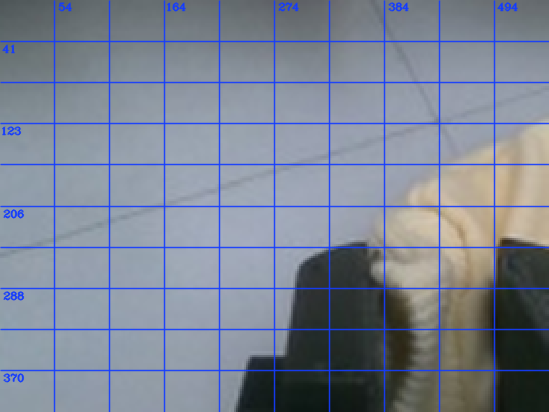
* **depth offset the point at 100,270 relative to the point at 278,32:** -3.0 cm
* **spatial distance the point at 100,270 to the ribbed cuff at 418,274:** 7.8 cm
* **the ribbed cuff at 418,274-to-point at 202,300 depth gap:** 5.5 cm
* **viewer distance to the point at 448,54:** 17.5 cm
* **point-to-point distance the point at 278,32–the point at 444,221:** 9.7 cm
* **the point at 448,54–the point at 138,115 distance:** 6.6 cm
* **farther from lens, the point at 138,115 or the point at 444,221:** the point at 138,115
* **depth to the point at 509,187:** 10.7 cm
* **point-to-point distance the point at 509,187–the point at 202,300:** 6.3 cm
